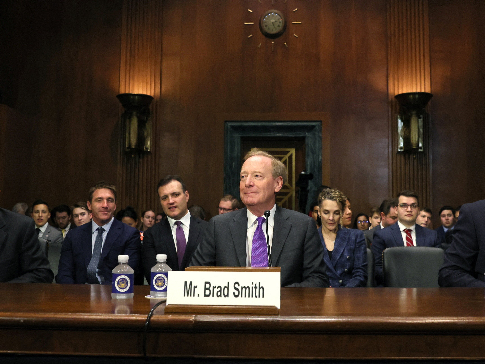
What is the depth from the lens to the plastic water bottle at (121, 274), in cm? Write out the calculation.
Edge pixels: (123, 254), (122, 298)
Actual size parallel to the image plane ≈ 13.3 cm
Size in the image = √((123 − 122)² + (298 − 254)²) = 44 px
Focal length ≈ 620 px
Distance = focal length × actual size ÷ size in the image = 620 × 13.3 ÷ 44 = 187.4 cm
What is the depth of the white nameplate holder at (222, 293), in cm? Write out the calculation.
Edge pixels: (167, 290), (280, 290)
Actual size parallel to the image plane ≈ 28.7 cm
Size in the image = 280 − 167 = 113 px
Distance = focal length × actual size ÷ size in the image = 620 × 28.7 ÷ 113 = 157.5 cm
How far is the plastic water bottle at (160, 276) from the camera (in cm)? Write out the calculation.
Edge pixels: (162, 253), (157, 298)
Actual size parallel to the image plane ≈ 13.7 cm
Size in the image = √((162 − 157)² + (298 − 253)²) = 45 px
Distance = focal length × actual size ÷ size in the image = 620 × 13.7 ÷ 45 = 188.8 cm
